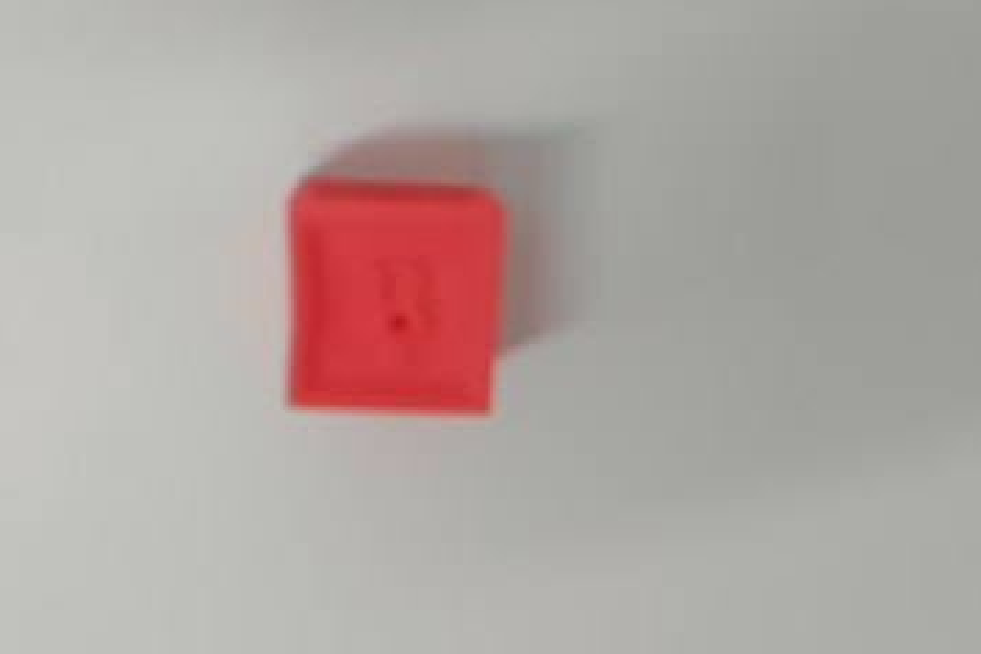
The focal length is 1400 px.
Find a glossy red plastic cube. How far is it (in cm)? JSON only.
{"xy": [392, 261], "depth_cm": 35.5}
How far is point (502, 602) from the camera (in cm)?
43.1
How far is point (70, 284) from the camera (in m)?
0.406
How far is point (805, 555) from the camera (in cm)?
42.5
